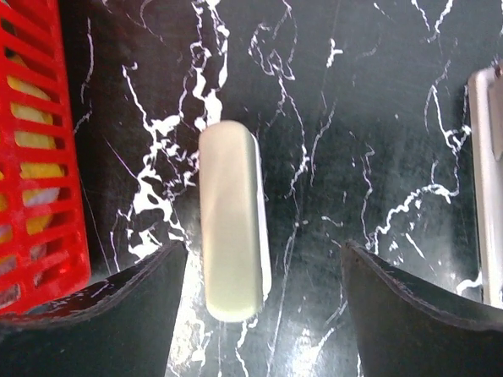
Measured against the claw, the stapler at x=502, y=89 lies right.
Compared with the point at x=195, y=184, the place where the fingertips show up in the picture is lower.
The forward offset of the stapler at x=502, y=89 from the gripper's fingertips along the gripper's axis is 7 cm.
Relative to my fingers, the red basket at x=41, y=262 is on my left.
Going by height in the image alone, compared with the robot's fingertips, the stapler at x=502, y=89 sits higher.
